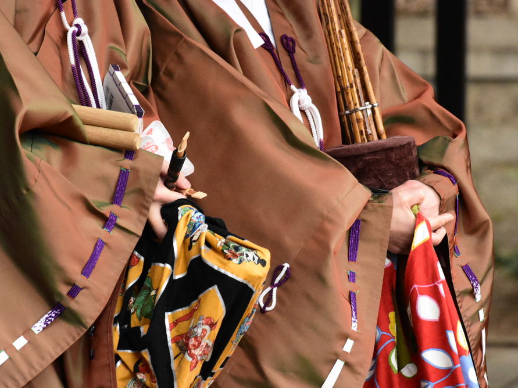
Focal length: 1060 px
what depth is the wooden stick @ column 107, row 118 at
Roughly is fine. -> approximately 1.6 metres
From where this photo was taken, how far away is the spot at column 77, row 289? Roughly is fine. -> approximately 1.5 metres
What's the z-distance of the spot at column 467, row 293 from the camera? Roughly is fine. -> approximately 1.9 metres
Please tell me the depth of the spot at column 215, row 285 as seen from the camera. Roughly is fine. -> approximately 1.5 metres
Find the distance between the spot at column 142, row 173 and the camera. Roughly is fine. -> approximately 1.6 metres
Can you estimate how far the spot at column 142, row 173 is from the wooden stick @ column 107, row 118? Roughly is fine. -> approximately 0.1 metres
